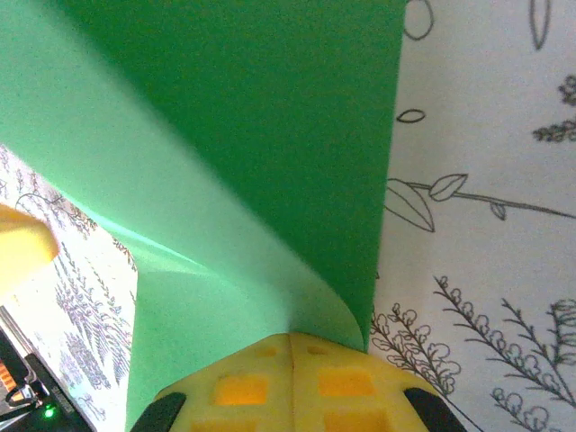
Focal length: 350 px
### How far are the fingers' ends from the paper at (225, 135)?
about 5.8 centimetres

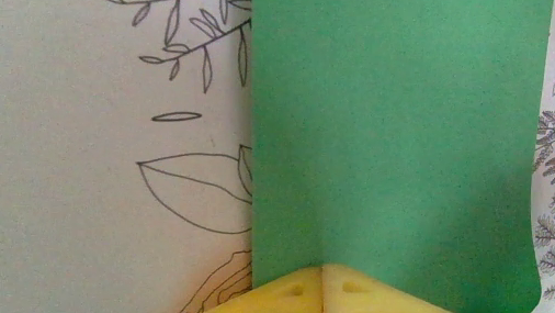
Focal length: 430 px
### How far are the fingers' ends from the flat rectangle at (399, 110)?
about 4.2 centimetres

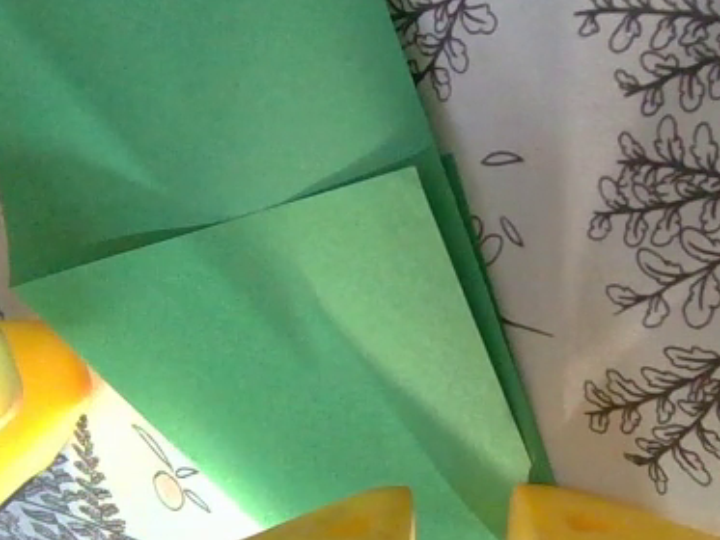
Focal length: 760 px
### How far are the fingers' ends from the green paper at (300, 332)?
about 3.4 centimetres

